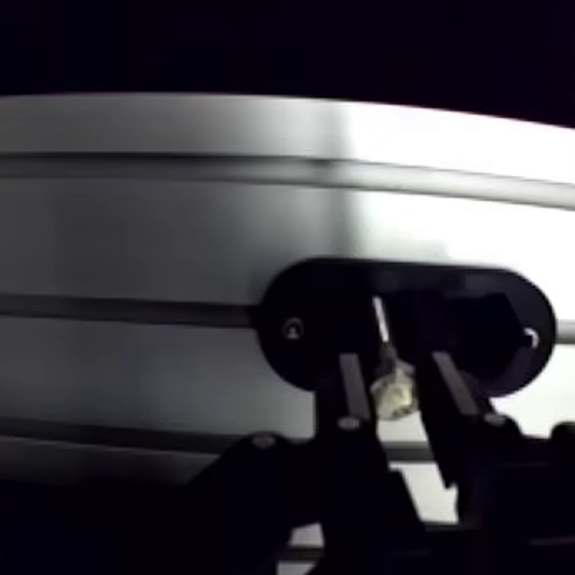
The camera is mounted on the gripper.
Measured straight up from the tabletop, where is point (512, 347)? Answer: It's 1.7 centimeters up.
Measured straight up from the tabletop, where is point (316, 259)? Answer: It's 0.0 centimeters up.
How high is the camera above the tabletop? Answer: It's 20.7 centimeters up.
